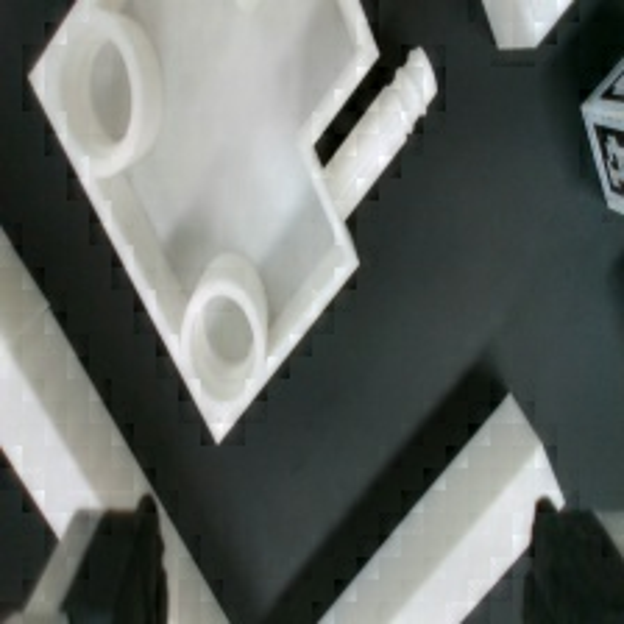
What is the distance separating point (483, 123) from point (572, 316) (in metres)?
0.068

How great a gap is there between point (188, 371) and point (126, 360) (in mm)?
46

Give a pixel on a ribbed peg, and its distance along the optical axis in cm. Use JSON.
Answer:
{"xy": [377, 126], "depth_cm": 17.2}

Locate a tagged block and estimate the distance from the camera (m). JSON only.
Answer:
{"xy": [605, 140], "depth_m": 0.181}

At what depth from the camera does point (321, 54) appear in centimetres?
18.0

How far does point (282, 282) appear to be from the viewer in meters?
0.196

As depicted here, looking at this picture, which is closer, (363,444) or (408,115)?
(408,115)

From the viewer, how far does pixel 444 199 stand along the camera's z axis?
19.4 cm

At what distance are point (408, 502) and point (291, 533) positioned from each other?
2.31 inches

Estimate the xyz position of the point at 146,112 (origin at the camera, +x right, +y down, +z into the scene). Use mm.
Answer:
(-63, -40, 164)

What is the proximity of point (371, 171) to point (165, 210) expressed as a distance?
8.8 centimetres

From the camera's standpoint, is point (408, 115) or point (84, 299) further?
point (84, 299)

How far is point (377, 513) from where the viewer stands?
0.718ft

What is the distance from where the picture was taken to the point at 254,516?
21.6 centimetres

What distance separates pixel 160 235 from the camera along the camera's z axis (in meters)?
0.191

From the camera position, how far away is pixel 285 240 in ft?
0.633

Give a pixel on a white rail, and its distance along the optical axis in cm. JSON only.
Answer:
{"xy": [474, 488], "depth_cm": 19.7}

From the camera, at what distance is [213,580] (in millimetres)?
221

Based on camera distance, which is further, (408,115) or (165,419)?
(165,419)

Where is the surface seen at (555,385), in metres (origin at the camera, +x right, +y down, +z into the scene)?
(0.114, 0.021, 0.211)
